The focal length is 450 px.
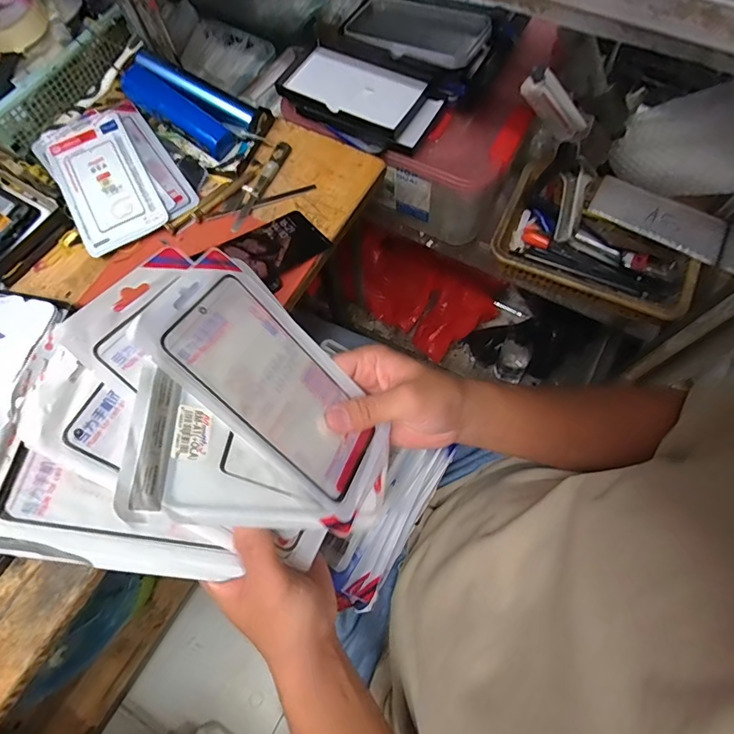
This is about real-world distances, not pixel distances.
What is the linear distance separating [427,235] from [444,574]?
0.49 m

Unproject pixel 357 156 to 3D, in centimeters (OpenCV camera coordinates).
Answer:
(-1.1, -25.0, 53.5)

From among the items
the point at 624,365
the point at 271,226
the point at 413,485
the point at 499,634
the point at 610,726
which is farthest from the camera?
the point at 624,365

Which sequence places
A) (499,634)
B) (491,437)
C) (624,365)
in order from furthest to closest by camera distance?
(624,365) > (491,437) > (499,634)

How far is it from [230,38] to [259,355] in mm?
735

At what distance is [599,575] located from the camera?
0.875 feet

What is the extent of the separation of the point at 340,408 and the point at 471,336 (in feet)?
2.65

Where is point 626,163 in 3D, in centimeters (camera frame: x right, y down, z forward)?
(34.7, -27.2, 60.1)

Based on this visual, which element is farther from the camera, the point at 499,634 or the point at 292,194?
the point at 292,194

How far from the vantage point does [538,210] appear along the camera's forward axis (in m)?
0.67

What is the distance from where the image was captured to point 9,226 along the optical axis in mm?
477

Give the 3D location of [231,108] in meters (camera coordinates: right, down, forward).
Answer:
(-0.158, -0.303, 0.527)

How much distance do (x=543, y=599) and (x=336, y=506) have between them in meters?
0.15

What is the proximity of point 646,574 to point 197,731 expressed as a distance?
1041 millimetres

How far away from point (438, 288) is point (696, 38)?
29.74 inches

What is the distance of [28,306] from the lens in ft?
1.49

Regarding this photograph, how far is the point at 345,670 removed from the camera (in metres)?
0.32

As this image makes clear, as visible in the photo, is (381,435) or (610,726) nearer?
(610,726)

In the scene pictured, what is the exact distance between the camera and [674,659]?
0.681 feet

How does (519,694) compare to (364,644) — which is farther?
(364,644)

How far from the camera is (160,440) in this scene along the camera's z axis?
9.51 inches

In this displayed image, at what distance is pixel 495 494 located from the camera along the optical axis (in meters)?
0.41

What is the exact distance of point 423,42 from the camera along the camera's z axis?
0.61 metres
